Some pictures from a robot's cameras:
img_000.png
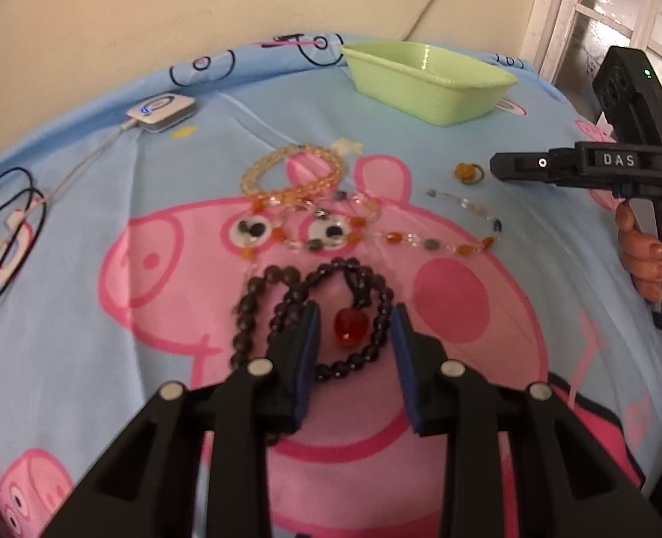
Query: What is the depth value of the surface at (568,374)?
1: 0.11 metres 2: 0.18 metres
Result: 1
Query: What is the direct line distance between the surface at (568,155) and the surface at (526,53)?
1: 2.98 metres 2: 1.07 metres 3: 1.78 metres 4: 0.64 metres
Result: 4
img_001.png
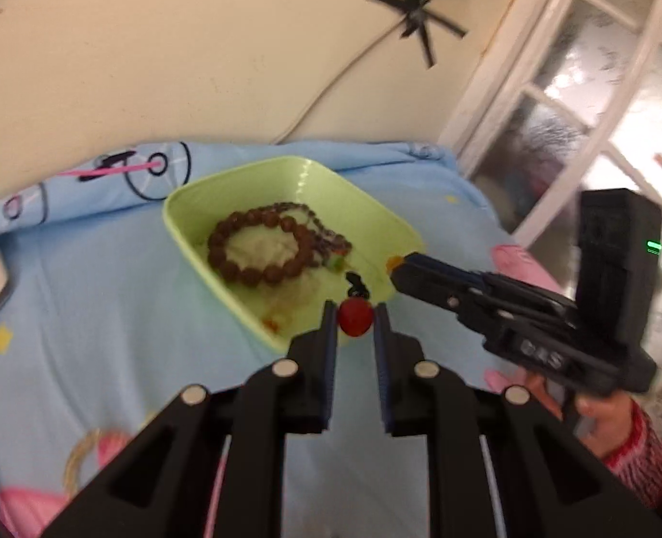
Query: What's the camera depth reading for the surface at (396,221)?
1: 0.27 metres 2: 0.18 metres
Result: 1
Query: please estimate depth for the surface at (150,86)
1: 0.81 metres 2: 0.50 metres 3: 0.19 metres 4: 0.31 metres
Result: 3
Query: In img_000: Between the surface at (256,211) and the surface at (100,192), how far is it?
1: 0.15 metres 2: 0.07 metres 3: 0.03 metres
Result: 1
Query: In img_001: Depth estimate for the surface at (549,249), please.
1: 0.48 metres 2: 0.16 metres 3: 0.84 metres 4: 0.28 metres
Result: 1
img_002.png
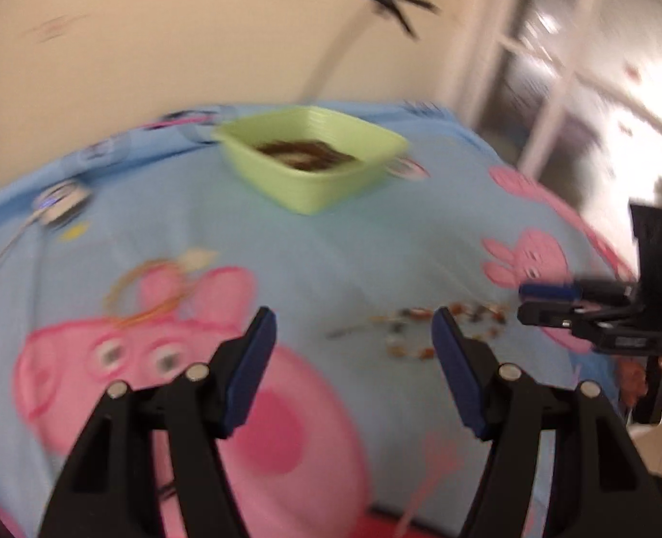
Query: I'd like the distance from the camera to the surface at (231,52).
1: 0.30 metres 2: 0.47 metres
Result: 1
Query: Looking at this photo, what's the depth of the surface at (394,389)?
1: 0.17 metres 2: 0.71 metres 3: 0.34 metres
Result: 1
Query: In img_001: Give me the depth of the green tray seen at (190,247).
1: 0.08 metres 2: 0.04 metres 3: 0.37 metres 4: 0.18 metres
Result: 4
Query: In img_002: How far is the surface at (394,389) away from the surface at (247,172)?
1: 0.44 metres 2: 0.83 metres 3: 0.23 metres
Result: 3
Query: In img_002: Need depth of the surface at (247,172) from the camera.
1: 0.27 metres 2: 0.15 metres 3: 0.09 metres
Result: 1
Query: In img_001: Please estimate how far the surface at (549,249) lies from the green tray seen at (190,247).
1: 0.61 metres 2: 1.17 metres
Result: 1
